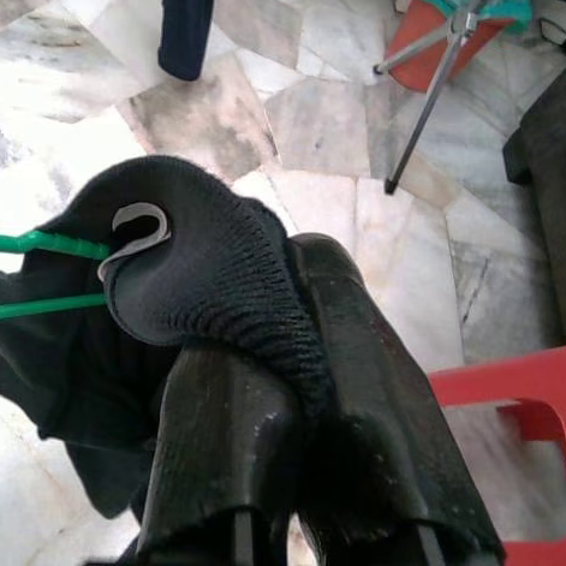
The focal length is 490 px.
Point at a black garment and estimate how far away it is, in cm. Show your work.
Position in the image: (186, 22)
Opposite edges: (163, 31), (207, 35)
Size in the image = √((207 - 163)² + (35 - 31)²) = 44 px
Physical size ≈ 9.6 cm
Depth = focal length · physical size / size in the image = 490 · 9.6 / 44 = 106.9 cm
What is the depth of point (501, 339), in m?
1.070
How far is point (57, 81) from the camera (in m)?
1.079
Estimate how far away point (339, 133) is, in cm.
121.0
